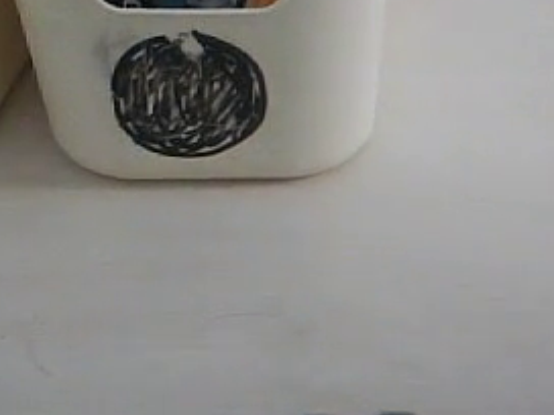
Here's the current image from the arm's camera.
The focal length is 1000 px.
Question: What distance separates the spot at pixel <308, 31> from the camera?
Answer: About 0.427 m from the camera.

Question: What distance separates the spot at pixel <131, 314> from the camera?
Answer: About 0.408 m from the camera.

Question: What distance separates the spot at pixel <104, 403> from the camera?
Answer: About 0.368 m from the camera.

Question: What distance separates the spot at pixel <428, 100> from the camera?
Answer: About 0.541 m from the camera.

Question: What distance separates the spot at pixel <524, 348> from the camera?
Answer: About 0.379 m from the camera.

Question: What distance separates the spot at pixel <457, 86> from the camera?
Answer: About 0.553 m from the camera.

